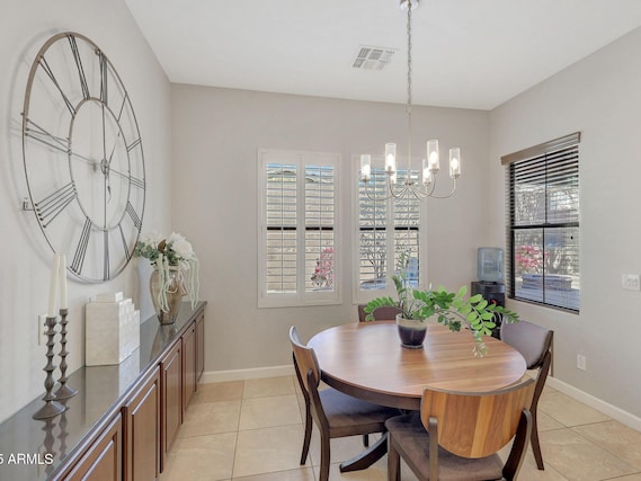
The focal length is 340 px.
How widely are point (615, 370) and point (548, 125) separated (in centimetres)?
231

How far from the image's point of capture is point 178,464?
223 centimetres

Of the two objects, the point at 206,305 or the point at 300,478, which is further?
the point at 206,305

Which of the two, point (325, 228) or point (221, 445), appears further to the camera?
point (325, 228)

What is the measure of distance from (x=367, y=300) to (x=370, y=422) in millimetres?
2016

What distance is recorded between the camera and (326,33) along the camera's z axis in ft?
8.60

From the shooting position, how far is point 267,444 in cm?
245

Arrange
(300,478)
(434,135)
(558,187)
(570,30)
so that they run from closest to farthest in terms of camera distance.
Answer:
(300,478), (570,30), (558,187), (434,135)

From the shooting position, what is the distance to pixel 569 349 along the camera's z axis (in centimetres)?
306

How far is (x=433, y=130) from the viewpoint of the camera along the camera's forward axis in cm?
401

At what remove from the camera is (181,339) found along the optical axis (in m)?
2.43

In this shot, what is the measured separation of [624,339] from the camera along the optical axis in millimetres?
2571

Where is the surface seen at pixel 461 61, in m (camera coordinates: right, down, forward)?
(1.29, -1.63, 3.01)

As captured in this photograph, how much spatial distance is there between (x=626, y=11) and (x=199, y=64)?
339cm

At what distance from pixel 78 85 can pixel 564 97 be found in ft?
12.6

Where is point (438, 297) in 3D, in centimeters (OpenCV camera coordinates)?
(72, 35, 201)

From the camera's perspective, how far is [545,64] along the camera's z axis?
3059 millimetres

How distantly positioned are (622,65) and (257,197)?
3375 mm

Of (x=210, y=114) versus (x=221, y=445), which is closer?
(x=221, y=445)

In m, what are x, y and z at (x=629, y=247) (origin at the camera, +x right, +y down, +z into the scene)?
(2.41, 0.05, 2.53)

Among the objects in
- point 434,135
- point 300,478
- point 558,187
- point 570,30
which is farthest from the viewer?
point 434,135

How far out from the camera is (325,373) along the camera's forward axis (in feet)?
5.88

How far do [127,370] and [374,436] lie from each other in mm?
1870
